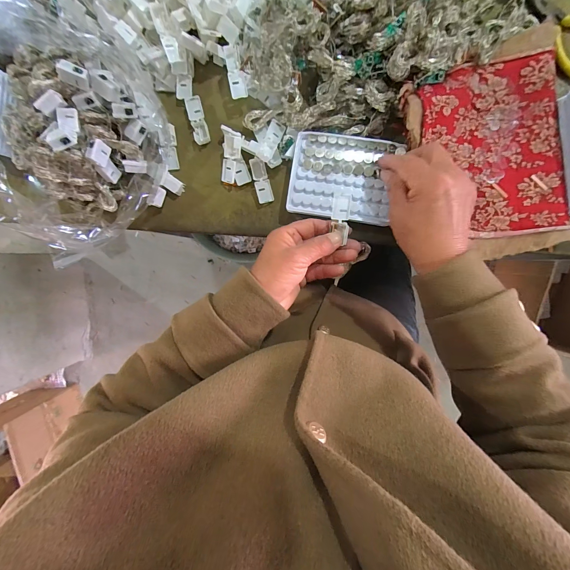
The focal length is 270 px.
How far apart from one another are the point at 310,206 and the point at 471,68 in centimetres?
22.6

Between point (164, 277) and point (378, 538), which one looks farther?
point (164, 277)

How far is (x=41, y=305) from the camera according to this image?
0.94 m

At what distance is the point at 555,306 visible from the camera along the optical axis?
0.93 m

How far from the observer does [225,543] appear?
0.13 metres

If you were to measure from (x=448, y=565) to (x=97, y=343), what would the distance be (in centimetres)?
134.9

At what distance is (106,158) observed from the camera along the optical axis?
32.2 cm

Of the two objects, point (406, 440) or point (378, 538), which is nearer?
point (378, 538)

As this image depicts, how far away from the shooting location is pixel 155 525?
0.493ft

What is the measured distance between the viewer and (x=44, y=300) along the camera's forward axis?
94.6cm

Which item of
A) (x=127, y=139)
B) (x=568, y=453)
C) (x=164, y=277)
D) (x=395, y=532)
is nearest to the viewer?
(x=395, y=532)

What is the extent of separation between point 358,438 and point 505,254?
0.938 ft

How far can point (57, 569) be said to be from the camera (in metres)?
0.13

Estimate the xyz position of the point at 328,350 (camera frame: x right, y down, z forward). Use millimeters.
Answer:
(39, 58, 242)

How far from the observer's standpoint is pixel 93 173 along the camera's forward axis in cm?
33.5

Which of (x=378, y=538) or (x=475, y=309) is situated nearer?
(x=378, y=538)

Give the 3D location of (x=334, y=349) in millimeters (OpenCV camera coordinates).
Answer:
(44, 58, 244)

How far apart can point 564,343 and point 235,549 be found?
1206 millimetres

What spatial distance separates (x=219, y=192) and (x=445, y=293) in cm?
29.1

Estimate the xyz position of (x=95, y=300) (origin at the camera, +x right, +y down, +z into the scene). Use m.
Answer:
(-0.784, 0.066, 1.124)

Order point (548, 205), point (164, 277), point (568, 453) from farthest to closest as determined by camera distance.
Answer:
point (164, 277) > point (548, 205) > point (568, 453)

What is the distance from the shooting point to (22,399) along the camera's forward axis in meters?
1.06

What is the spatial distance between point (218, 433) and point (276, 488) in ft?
0.20
